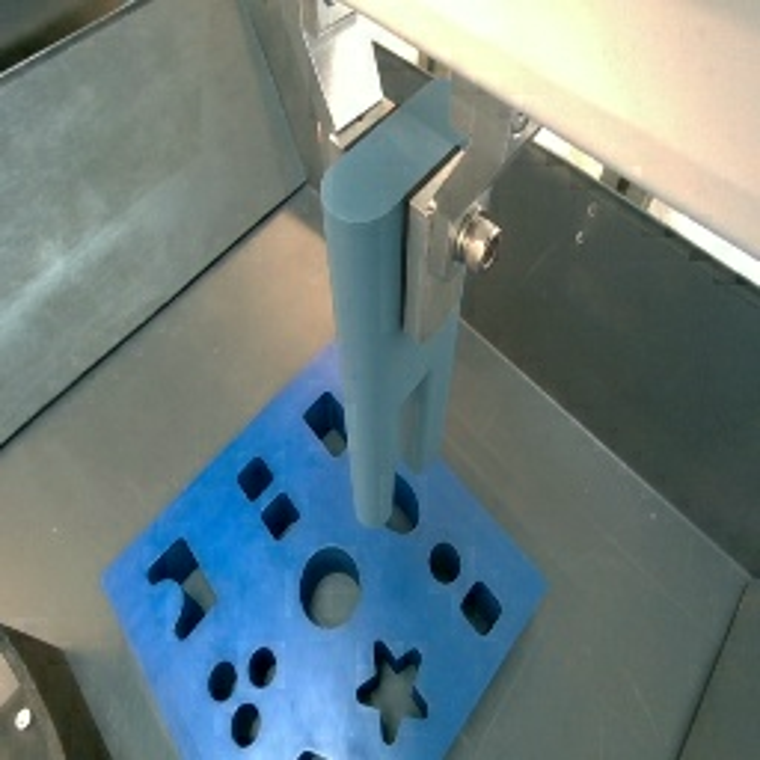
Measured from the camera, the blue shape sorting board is thirty-two centimetres away.
